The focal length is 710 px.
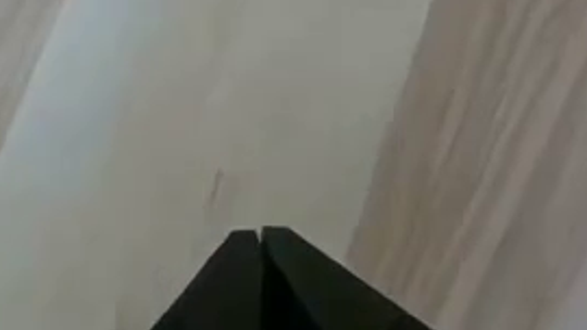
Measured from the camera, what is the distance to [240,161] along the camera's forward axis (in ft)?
0.593

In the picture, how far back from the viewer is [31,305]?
171mm

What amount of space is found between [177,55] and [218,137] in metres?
0.024

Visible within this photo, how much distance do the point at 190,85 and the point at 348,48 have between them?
42 millimetres

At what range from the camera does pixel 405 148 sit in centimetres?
19.0

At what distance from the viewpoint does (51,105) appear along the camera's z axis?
17.0 cm

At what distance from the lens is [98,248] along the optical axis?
0.174 meters

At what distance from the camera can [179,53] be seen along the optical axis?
176 mm

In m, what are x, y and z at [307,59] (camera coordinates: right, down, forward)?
(0.003, -0.027, 0.184)

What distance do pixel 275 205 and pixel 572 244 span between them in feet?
0.267

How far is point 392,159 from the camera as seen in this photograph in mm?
189

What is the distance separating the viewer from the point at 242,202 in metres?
0.181

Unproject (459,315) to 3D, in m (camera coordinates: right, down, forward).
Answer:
(0.043, 0.040, 0.195)

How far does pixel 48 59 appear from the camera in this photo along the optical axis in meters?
0.169

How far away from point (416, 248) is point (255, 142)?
2.00 inches

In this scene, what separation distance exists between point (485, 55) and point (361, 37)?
34mm

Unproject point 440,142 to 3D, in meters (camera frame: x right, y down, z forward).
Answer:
(0.038, -0.006, 0.192)
